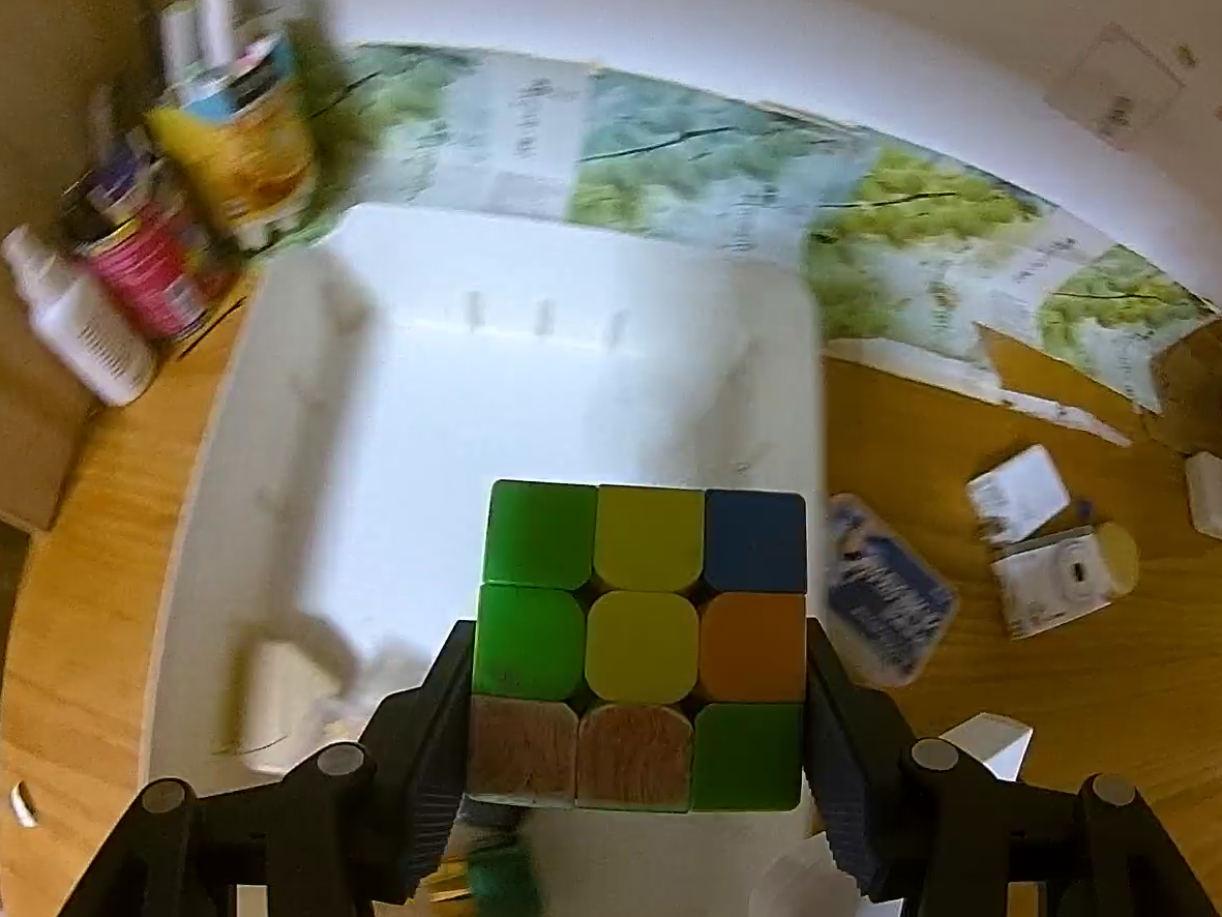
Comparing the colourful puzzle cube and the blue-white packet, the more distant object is the blue-white packet.
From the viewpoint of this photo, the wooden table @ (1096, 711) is 31.6 cm away.
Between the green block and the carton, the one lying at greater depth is the carton.
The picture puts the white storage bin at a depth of 31.5 cm.
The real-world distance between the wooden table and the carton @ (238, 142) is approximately 60.9 cm.
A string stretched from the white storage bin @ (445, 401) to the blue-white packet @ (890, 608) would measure 24.4 cm.
